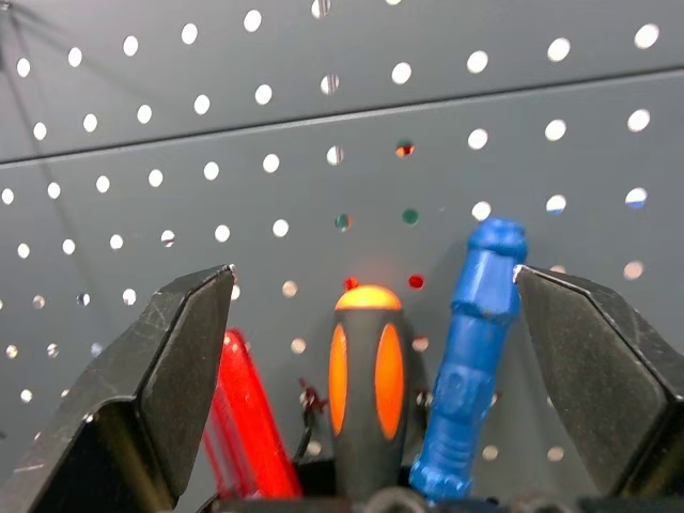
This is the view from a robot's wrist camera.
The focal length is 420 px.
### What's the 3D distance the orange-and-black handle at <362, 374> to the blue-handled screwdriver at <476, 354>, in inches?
approximately 1.6 in

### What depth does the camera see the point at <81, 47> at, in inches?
approximately 6.9 in

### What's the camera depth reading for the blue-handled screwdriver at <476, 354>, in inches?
approximately 5.6 in

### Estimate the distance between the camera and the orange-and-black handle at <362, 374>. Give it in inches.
approximately 6.0 in

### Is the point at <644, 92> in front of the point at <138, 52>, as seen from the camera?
yes

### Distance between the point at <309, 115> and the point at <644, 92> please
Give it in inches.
approximately 4.6 in

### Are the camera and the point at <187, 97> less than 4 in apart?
no

